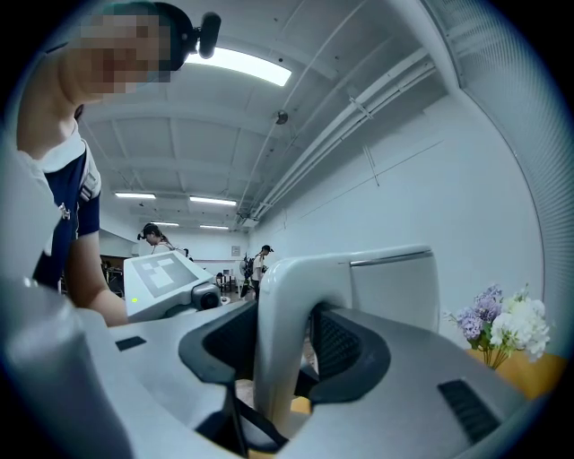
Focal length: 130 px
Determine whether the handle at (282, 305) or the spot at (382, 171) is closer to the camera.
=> handle at (282, 305)
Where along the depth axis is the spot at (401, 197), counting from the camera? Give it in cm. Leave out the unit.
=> 114.9
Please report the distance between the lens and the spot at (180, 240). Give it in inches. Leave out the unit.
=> 173.5
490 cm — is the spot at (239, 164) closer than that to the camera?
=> Yes.
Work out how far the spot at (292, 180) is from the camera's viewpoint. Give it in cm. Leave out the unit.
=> 230.0
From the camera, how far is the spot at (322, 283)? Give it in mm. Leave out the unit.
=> 85
